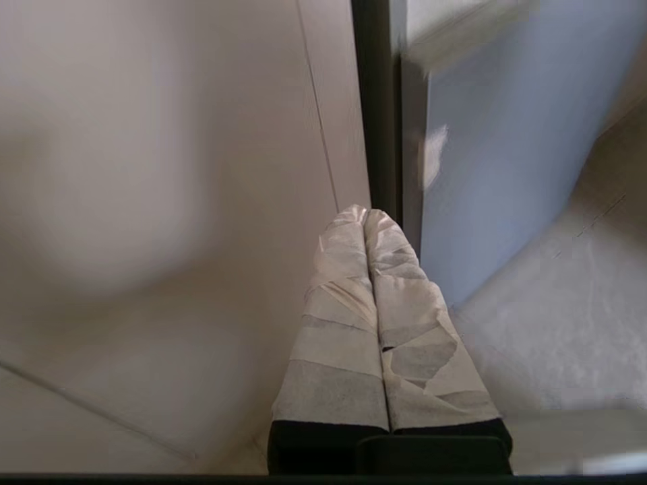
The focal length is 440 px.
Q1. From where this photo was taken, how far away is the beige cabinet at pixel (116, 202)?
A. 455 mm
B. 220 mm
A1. A.

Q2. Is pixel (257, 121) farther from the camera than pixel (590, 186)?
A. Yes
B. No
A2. B.

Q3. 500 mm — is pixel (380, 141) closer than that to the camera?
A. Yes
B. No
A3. B.

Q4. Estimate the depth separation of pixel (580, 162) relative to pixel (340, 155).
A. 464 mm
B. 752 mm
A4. A.

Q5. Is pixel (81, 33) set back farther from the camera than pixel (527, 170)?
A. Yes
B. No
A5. B.

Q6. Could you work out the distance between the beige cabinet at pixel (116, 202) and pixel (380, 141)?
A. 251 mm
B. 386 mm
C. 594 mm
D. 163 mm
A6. B.

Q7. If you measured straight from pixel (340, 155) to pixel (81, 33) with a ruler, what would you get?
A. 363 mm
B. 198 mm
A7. A.

